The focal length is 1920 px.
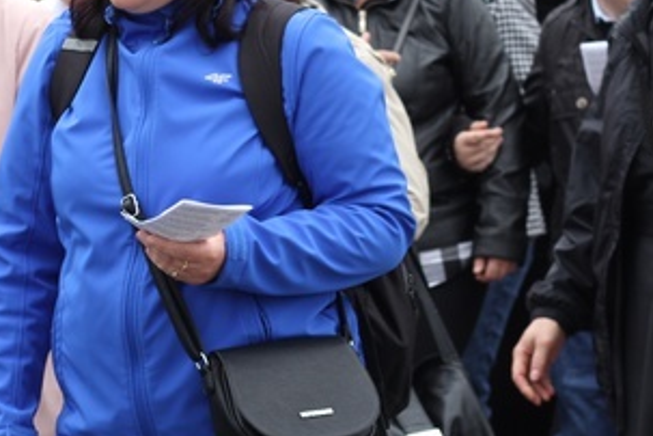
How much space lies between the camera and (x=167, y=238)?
326 cm

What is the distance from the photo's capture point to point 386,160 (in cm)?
355

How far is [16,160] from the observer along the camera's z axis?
3689 mm

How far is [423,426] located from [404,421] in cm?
5

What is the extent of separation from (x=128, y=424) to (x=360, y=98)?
0.72 m

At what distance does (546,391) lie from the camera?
4.84 m

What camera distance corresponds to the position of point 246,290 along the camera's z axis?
11.1ft

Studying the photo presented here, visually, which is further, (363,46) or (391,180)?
(363,46)

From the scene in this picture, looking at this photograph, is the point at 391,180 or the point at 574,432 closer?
the point at 391,180

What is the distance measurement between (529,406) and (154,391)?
3769mm

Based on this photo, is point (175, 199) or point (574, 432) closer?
point (175, 199)

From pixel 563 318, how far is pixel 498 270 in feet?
4.03

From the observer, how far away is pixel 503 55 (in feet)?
19.9

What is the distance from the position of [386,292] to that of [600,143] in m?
1.08

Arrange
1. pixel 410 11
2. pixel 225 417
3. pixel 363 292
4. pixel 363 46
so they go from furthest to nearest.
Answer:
pixel 410 11, pixel 363 46, pixel 363 292, pixel 225 417

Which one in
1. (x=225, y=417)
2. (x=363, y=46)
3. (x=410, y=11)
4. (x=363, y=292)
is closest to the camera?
(x=225, y=417)

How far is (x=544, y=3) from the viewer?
26.3ft

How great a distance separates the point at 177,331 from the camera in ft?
11.1

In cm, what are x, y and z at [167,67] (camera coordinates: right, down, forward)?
(-29, -27, 349)

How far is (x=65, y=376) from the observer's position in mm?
3534

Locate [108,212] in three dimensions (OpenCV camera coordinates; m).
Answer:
(-0.39, -0.01, 3.43)

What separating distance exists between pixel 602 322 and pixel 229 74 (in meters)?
1.52

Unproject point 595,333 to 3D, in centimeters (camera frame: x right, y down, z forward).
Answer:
(65, 28, 474)
